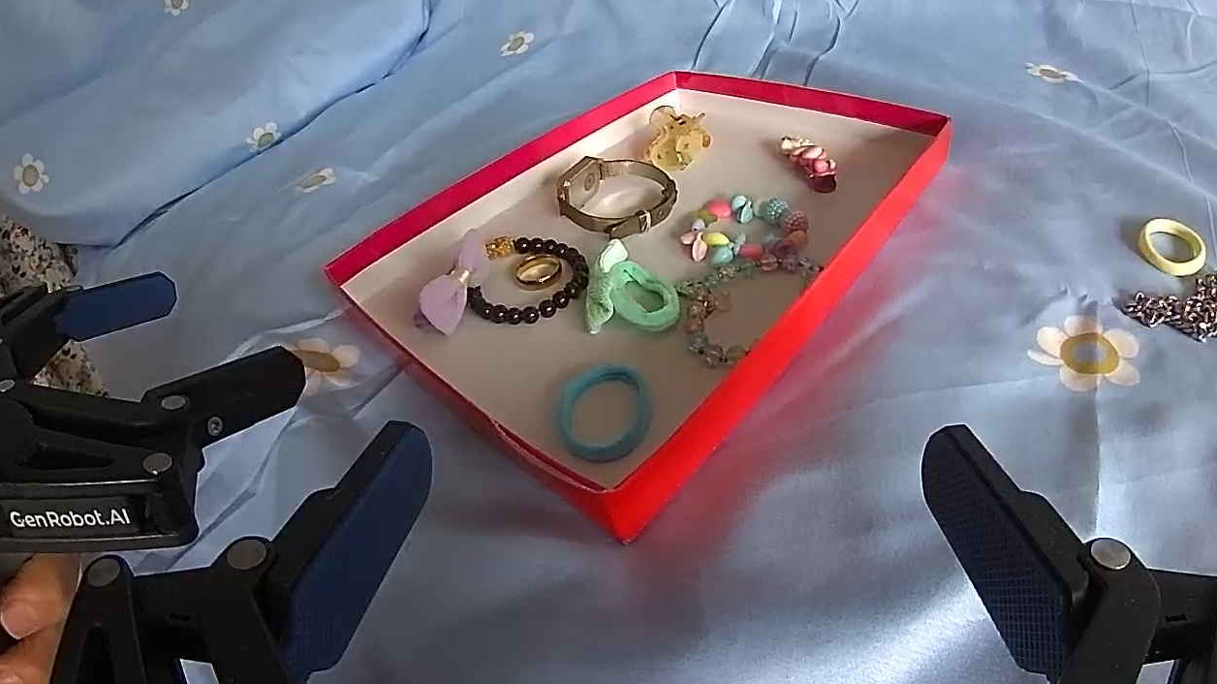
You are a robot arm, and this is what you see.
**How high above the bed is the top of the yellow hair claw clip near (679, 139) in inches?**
Roughly 0.9 in

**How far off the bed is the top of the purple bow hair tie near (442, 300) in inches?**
Roughly 0.8 in

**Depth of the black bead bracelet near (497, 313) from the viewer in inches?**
Roughly 10.1 in

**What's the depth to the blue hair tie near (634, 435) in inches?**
Roughly 7.6 in

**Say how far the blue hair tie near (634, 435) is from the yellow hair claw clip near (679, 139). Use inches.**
Roughly 8.2 in

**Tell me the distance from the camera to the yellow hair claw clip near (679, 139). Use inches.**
Roughly 13.9 in

